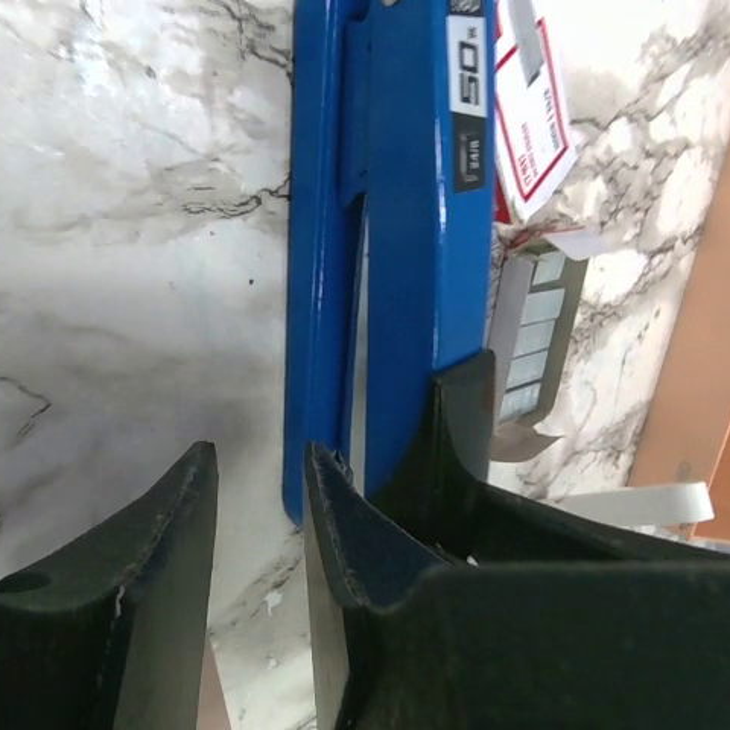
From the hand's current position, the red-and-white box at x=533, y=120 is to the right.
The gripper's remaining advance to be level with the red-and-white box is ninety-six millimetres.
